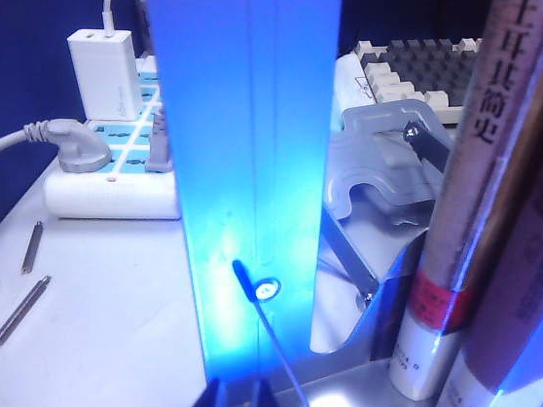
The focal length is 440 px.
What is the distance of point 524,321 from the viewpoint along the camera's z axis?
12.4 centimetres

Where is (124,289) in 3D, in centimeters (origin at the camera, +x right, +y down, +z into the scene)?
(-9.1, 5.3, 27.6)

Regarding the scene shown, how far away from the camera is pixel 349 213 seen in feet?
1.026

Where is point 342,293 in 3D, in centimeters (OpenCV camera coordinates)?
(4.3, 5.5, 26.9)

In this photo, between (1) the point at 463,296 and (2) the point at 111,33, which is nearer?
(1) the point at 463,296

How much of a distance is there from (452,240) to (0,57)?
325 millimetres

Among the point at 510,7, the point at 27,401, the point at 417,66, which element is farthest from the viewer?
the point at 417,66

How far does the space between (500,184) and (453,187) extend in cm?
1.3

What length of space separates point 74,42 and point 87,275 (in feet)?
0.625

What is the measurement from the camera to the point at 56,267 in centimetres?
29.1

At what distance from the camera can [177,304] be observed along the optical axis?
266mm

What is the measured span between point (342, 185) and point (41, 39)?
0.269 meters

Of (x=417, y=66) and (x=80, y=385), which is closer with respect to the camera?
(x=80, y=385)

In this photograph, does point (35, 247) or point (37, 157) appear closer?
point (35, 247)

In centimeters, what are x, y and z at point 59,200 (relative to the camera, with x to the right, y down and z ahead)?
(-14.7, -0.2, 31.2)

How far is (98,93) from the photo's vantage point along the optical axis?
0.383m

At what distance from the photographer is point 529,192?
115 mm

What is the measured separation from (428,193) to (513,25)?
235 mm

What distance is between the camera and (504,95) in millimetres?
102

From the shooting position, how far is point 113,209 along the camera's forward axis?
31.7 cm

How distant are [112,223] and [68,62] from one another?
17.6cm

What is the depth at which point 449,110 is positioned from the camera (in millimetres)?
438

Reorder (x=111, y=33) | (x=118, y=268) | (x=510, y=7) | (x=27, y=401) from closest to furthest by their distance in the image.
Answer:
(x=510, y=7) < (x=27, y=401) < (x=118, y=268) < (x=111, y=33)
